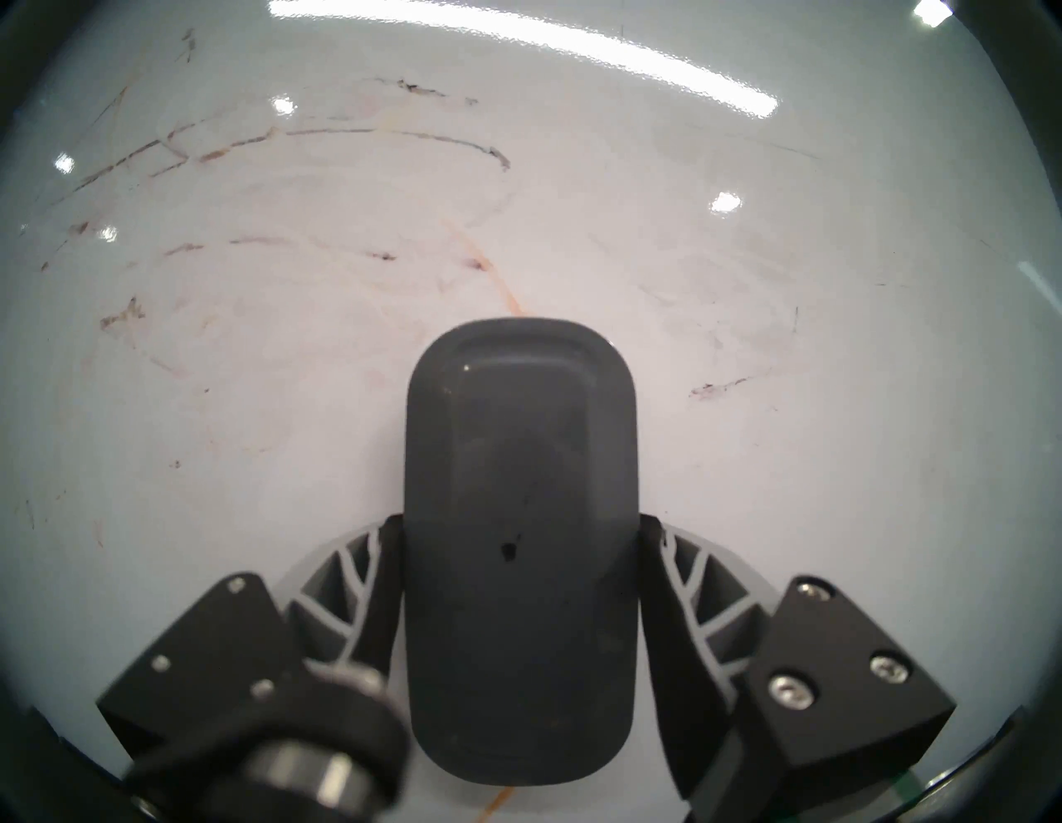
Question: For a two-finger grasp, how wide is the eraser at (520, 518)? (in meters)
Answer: Around 0.058 meters

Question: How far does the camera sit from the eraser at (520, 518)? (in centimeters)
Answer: Around 9.3 centimeters

